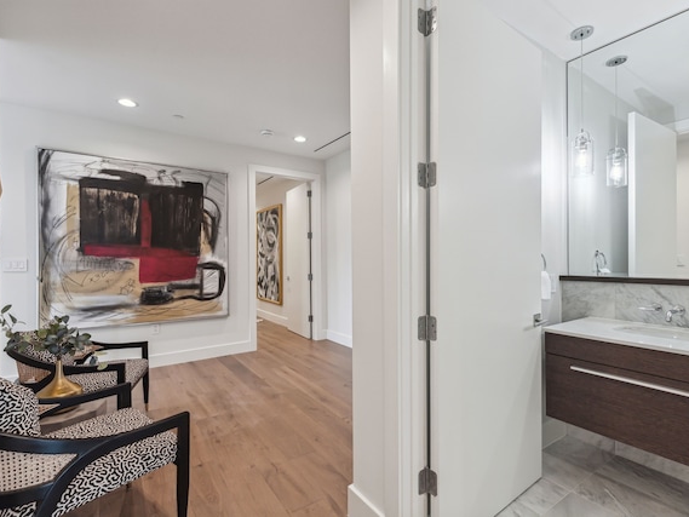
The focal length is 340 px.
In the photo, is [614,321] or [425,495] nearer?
[425,495]

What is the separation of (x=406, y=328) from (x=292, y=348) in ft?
11.8

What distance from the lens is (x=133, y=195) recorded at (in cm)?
367

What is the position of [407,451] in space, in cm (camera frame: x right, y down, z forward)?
(25, 76, 134)

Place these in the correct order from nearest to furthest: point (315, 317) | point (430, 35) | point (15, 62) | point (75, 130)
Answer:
point (430, 35) < point (15, 62) < point (75, 130) < point (315, 317)

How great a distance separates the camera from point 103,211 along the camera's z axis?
3.52 metres

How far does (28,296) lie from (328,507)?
3.37m

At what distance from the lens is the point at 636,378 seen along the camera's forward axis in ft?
5.38

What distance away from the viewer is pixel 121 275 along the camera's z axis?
361 centimetres

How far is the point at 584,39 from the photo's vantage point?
2146mm

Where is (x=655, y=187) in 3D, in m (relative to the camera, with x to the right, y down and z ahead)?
(1.97, -0.45, 2.12)

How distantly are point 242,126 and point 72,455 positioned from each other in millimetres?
3292

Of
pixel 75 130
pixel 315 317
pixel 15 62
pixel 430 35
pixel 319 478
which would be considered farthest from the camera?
pixel 315 317

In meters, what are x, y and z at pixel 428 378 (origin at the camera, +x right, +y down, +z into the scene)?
(0.35, 0.49, 1.40)

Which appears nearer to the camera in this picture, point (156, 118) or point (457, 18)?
point (457, 18)

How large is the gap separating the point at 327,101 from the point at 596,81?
2093mm

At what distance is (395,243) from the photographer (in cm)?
134

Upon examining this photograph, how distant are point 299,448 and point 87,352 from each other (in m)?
1.82

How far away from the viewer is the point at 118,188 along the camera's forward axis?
359 centimetres

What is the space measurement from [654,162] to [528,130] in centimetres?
107

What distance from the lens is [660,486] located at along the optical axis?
1778 mm

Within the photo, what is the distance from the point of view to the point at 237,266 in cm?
433
